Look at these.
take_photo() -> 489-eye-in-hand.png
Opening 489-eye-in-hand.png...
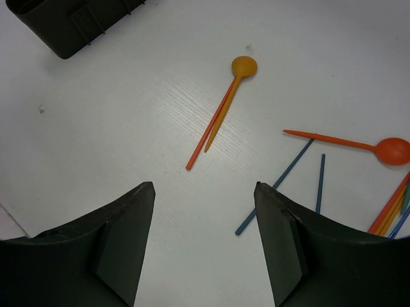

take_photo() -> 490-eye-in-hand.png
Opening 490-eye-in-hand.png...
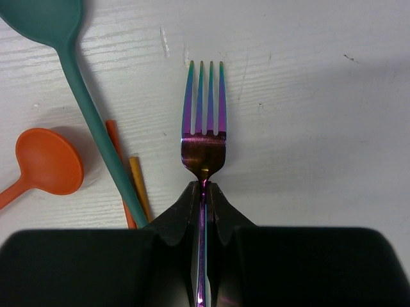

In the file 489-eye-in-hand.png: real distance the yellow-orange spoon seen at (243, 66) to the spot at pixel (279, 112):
9.4 cm
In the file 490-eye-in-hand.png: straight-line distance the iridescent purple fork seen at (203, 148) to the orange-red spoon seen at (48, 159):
8.2 cm
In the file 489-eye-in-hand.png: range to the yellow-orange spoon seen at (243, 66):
40.1 cm
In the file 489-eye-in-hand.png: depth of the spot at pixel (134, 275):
11.2 cm
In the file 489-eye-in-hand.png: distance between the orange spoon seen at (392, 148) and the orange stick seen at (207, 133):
25.7 cm
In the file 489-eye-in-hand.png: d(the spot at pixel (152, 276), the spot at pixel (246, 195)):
16.5 cm
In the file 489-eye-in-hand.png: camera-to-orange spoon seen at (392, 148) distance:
34.2 cm
